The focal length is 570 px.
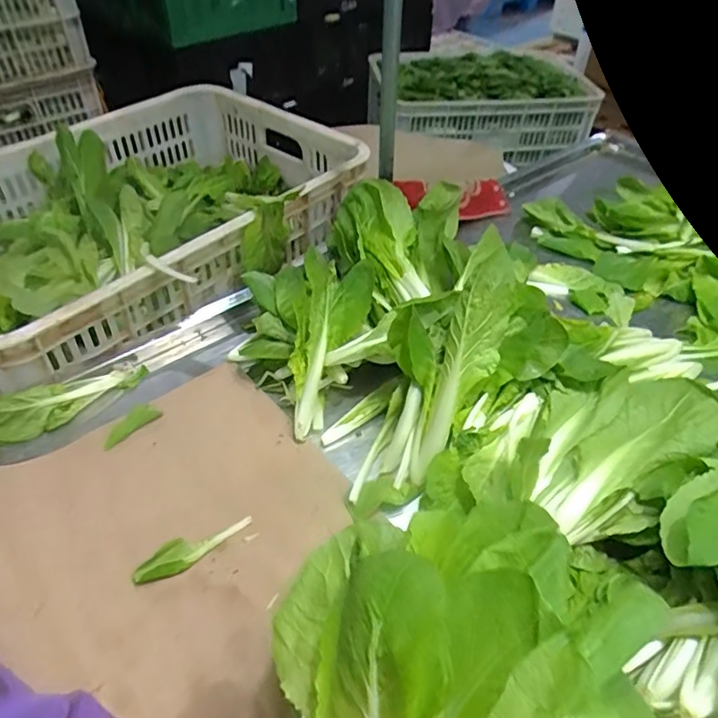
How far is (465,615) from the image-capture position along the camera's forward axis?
0.254 meters

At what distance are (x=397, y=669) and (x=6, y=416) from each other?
0.456 metres

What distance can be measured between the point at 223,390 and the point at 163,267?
0.565 feet

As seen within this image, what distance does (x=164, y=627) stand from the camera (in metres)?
0.414

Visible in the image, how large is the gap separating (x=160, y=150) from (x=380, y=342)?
2.293 feet

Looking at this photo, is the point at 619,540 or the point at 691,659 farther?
the point at 619,540

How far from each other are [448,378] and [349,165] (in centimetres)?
43.7

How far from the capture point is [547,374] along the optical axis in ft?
1.780

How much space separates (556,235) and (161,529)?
0.611m

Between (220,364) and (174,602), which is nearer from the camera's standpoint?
(174,602)

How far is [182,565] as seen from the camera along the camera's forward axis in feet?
1.472

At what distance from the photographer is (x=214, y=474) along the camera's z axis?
511mm

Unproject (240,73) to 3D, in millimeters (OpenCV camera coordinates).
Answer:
(-298, -722, 1434)

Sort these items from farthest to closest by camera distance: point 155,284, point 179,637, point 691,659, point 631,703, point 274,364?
point 155,284 → point 274,364 → point 179,637 → point 691,659 → point 631,703

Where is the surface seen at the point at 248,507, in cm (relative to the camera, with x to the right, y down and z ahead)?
(-9.5, 12.8, 48.7)

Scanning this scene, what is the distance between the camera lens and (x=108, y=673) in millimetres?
379

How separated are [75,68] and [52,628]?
43.14 inches

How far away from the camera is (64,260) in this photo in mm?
749

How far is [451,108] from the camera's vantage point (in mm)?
1417

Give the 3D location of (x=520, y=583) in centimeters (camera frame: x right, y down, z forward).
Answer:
(7.0, 9.7, 24.4)

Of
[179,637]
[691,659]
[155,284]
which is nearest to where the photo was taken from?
[691,659]

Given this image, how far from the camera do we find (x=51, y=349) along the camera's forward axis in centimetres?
58.1
